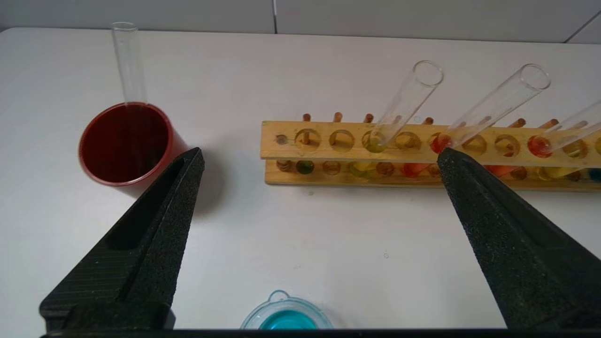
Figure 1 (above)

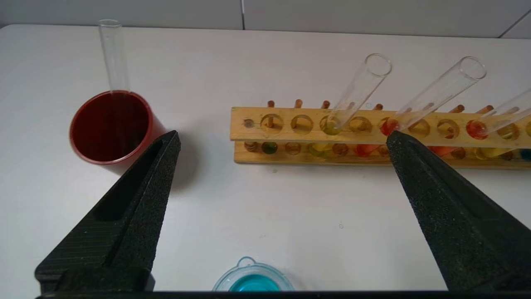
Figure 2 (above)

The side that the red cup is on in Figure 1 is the left.
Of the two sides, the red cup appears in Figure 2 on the left.
